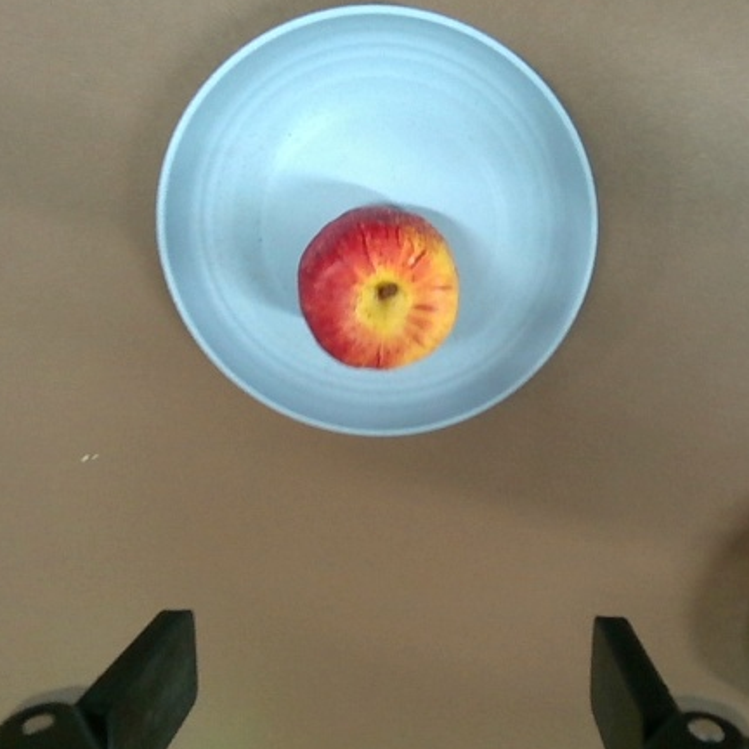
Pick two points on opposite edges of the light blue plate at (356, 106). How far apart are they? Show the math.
True size: about 19.6 cm
Edge pixels: (158, 220), (597, 220)
Size in pixels = 597 - 158 = 439 px
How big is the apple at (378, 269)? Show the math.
True size: about 6.9 cm
Edge pixels: (378, 205), (378, 368)
Size in pixels = 368 - 205 = 163 px
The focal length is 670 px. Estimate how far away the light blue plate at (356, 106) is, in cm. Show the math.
Distance = focal length * true size / size in pixels = 670 * 19.6 / 439 = 29.9 cm
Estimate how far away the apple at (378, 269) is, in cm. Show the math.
Distance = focal length * true size / size in pixels = 670 * 6.9 / 163 = 28.4 cm
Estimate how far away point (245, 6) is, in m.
0.279
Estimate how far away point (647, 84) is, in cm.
30.7
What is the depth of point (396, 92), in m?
0.294
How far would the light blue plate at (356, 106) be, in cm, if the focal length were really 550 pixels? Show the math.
Distance = focal length * true size / size in pixels = 550 * 19.6 / 439 = 24.6 cm
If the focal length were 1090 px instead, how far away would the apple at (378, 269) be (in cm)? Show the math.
Distance = focal length * true size / size in pixels = 1090 * 6.9 / 163 = 46.1 cm
